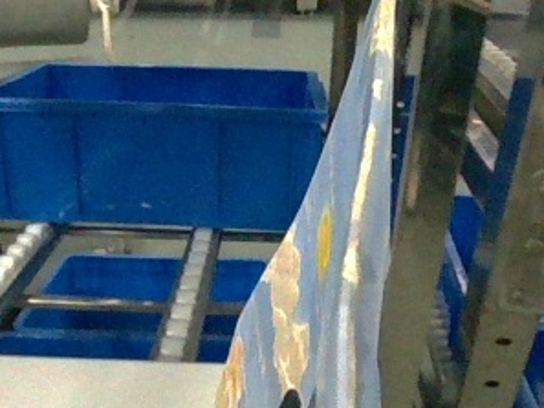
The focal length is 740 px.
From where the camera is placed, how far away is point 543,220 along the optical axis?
1.778 ft

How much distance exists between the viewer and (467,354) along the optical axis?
0.621 meters

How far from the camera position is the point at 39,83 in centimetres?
115.4

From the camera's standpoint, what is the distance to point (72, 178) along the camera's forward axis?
0.964 metres

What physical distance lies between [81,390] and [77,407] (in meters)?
0.017

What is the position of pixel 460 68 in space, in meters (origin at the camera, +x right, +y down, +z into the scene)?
(0.116, -0.082, 0.459)

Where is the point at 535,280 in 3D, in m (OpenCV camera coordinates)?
(0.204, 0.060, 0.570)

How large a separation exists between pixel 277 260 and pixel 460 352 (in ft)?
1.737

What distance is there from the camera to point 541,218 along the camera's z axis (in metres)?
0.541

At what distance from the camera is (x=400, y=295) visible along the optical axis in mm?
553

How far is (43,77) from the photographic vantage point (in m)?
1.176

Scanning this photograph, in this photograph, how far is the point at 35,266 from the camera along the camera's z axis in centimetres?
94.8

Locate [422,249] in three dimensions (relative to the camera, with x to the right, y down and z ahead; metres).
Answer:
(0.108, 0.034, 0.527)

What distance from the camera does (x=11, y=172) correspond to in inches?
37.88
